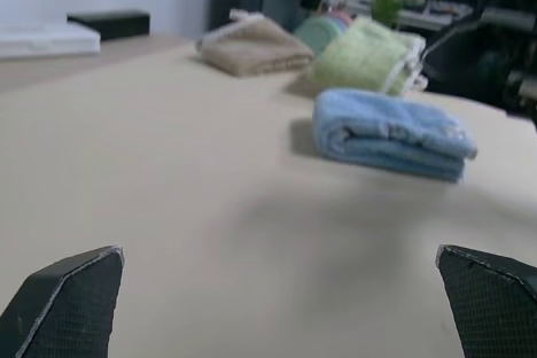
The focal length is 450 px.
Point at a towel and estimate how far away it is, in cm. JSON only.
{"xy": [372, 129], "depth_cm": 42.5}
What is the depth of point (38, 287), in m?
0.073
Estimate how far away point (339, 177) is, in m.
0.404
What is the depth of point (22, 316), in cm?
6.6
